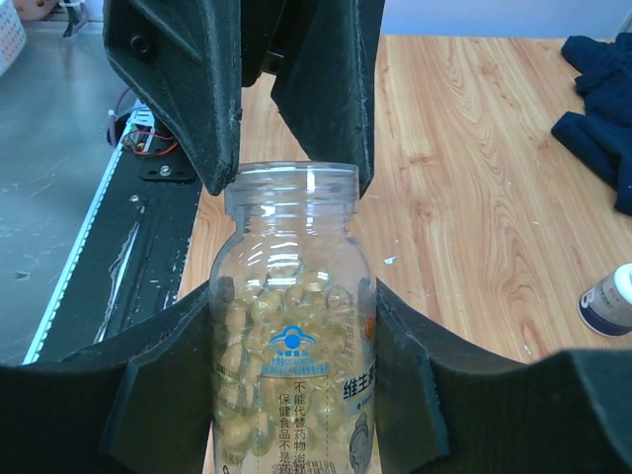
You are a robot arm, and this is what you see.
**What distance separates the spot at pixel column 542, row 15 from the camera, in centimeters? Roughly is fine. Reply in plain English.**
The camera is separated from the spot at pixel column 542, row 15 by 69 cm.

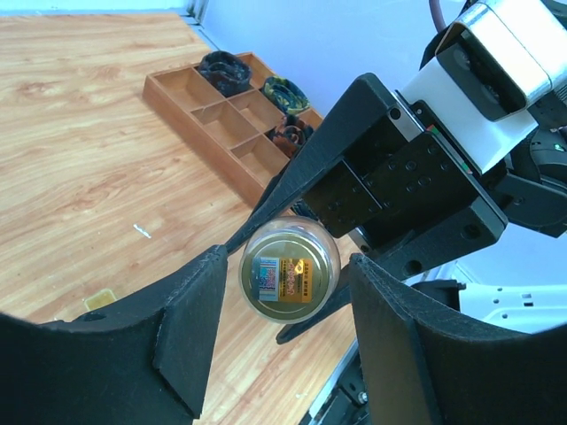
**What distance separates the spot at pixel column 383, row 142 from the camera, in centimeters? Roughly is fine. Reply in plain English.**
The camera is separated from the spot at pixel column 383, row 142 by 19 cm.

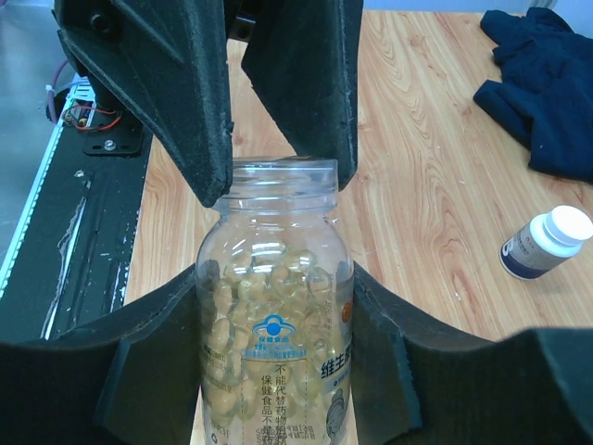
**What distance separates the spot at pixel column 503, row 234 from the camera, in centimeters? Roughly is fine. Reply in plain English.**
The camera is separated from the spot at pixel column 503, row 234 by 44 cm.

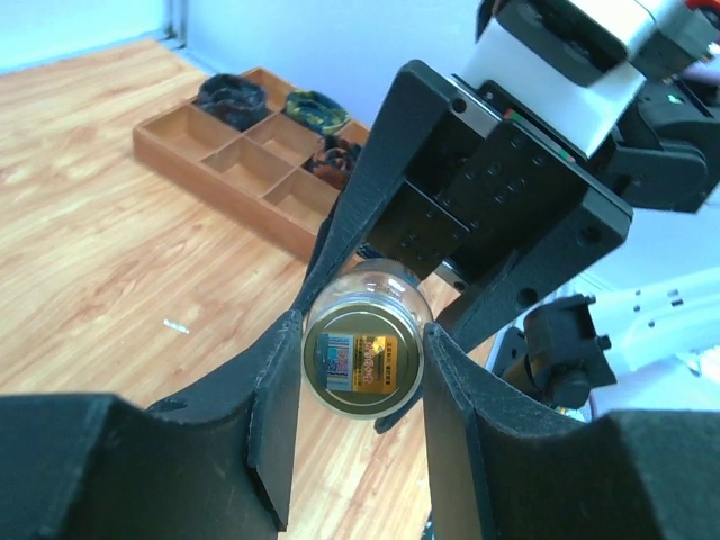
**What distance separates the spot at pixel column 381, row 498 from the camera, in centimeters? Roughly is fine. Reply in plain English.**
The camera is separated from the spot at pixel column 381, row 498 by 39 cm.

